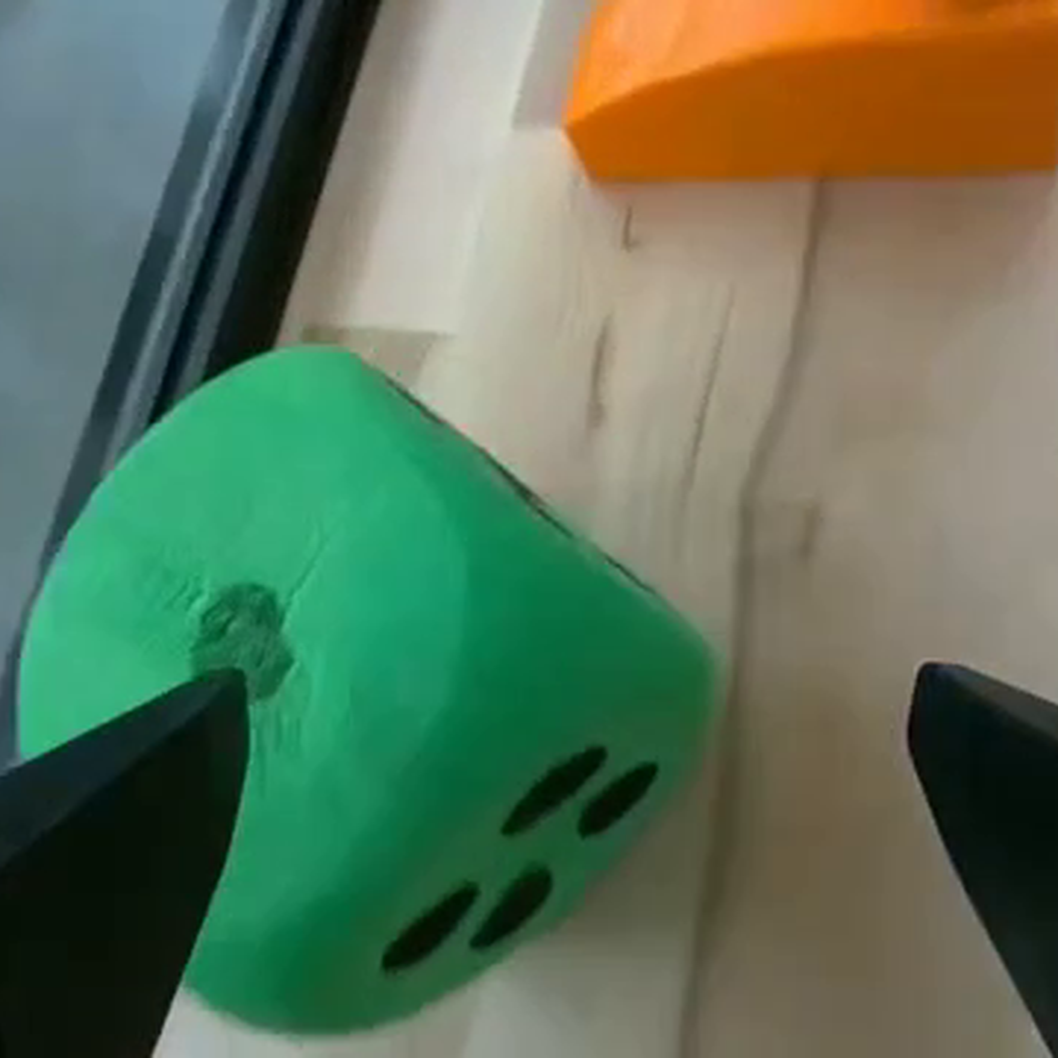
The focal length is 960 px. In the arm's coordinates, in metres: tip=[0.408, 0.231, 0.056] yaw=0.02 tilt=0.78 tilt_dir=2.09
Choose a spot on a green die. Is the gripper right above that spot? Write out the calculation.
Green die: pixel (360, 692)
Spot straight below the gripper: (587, 703)
Offset right in the image ≈ -0.020 m
Offset up in the image ≈ 0.001 m
Image right, in the arm's axes = (cos(yaw), sin(yaw)) = (cos(0.02), sin(0.02)) = (1.000, 0.020)
Image up, in the arm's axes = (-sin(yaw), cos(yaw)) = (-0.020, 1.000)
Move = offset right × image right + offset up × image up = -0.020 × (1.000, 0.020) + 0.001 × (-0.020, 1.000) = (-0.020, 0.001) m
Goal = tip + move = (0.408, 0.231) + (-0.020, 0.001) = (0.388, 0.232) m
Length of the move = √((-0.020)² + 0.001²) = 0.02002 m
Lined up (within 0.02 m)? 0.02002 ≥ 0.02, so no
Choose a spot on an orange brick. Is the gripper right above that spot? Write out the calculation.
Orange brick: pixel (818, 83)
Spot straight below the gripper: (587, 703)
Offset right in the image ≈ 0.032 m
Offset up in the image ≈ 0.108 m
Image right, in the arm's axes = (cos(yaw), sin(yaw)) = (cos(0.02), sin(0.02)) = (1.000, 0.020)
Image up, in the arm's axes = (-sin(yaw), cos(yaw)) = (-0.020, 1.000)
Move = offset right × image right + offset up × image up = 0.032 × (1.000, 0.020) + 0.108 × (-0.020, 1.000) = (0.030, 0.109) m
Goal = tip + move = (0.408, 0.231) + (0.030, 0.109) = (0.438, 0.340) m
Length of the move = √(0.030² + 0.109²) = 0.113 m
Lined up (within 0.02 m)? 0.113 ≥ 0.02, so no
